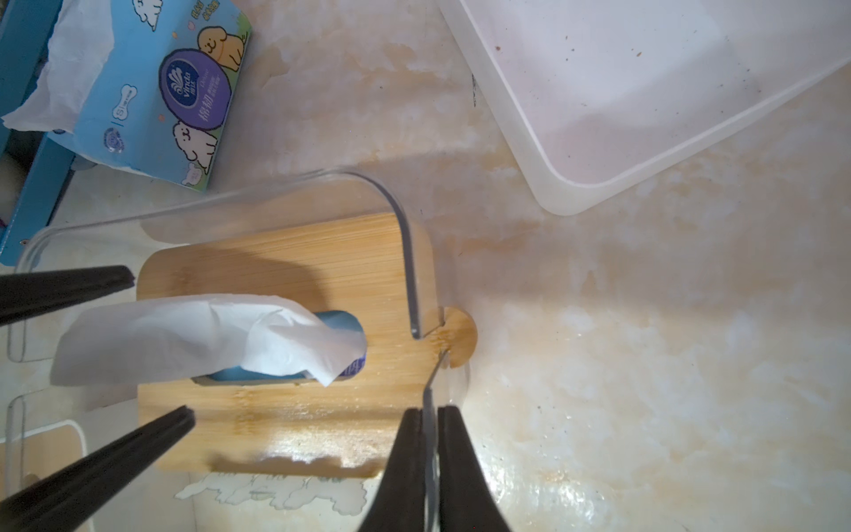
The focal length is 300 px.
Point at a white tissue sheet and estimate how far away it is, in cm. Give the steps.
Location: (169, 338)
Endpoints: (208, 294), (208, 373)
Apparent size = 373 − 294 = 79 px
Real size ≈ 3.2 cm
Depth = focal length × real size ÷ apparent size = 300 × 3.2 ÷ 79 = 12.2 cm
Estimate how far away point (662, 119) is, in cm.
16.7
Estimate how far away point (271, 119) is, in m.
0.240
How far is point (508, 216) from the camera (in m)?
0.187
